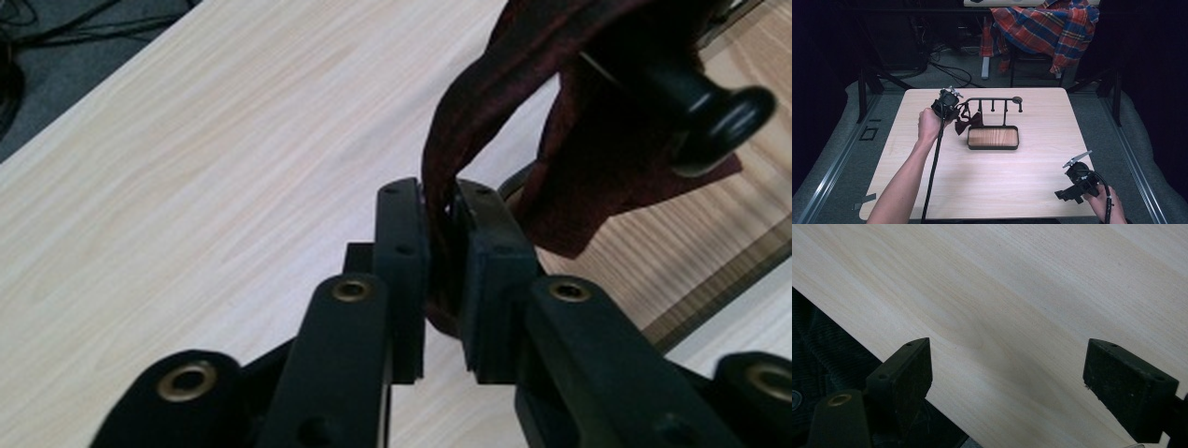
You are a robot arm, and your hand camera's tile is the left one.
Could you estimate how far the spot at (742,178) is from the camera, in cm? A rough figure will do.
Close to 22 centimeters.

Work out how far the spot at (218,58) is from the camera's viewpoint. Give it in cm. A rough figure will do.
Maybe 32 centimeters.

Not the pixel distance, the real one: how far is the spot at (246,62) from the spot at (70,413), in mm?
Looks like 242 millimeters.

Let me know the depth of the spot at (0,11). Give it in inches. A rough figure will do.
Somewhere near 53 inches.

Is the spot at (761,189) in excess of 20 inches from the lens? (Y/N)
N

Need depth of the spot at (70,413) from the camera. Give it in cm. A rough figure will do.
Estimated at 28 centimeters.

